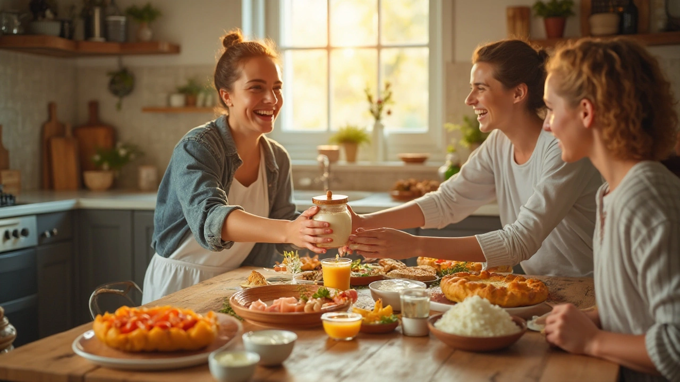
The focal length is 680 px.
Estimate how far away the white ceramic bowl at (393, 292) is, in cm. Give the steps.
Opposite edges: (368, 287), (426, 287)
Physical size ≈ 15.8 cm
Size in pixels = 426 − 368 = 58 px
Depth = focal length × physical size ÷ size in pixels = 680 × 15.8 ÷ 58 = 185.2 cm
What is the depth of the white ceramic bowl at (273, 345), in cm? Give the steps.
Opposite edges: (242, 338), (297, 338)
Physical size ≈ 11.4 cm
Size in pixels = 297 − 242 = 55 px
Depth = focal length × physical size ÷ size in pixels = 680 × 11.4 ÷ 55 = 140.9 cm
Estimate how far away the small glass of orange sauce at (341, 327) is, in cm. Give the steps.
Opposite edges: (320, 318), (362, 318)
Physical size ≈ 9.8 cm
Size in pixels = 362 − 320 = 42 px
Depth = focal length × physical size ÷ size in pixels = 680 × 9.8 ÷ 42 = 158.7 cm
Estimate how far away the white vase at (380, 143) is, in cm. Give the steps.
Opposite edges: (378, 120), (379, 161)
Physical size ≈ 27.0 cm
Size in pixels = √((379 − 378)² + (161 − 120)²) = 41 px
Depth = focal length × physical size ÷ size in pixels = 680 × 27.0 ÷ 41 = 447.8 cm
